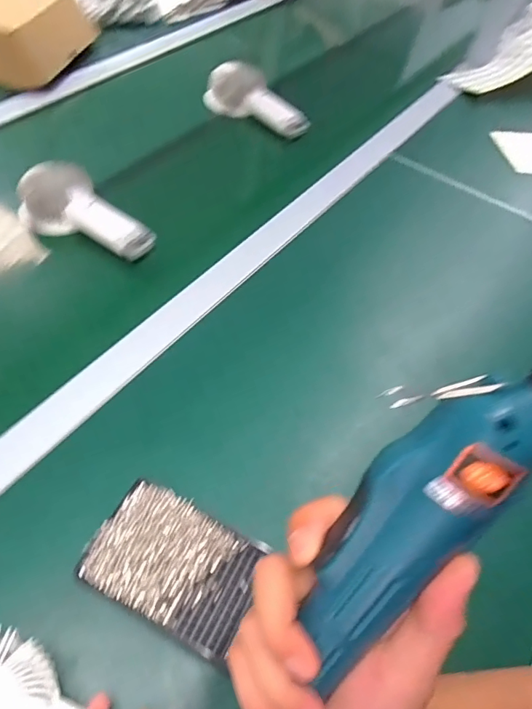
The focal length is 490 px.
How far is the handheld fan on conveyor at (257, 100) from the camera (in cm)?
75.4
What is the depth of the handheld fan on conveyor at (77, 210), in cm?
57.7
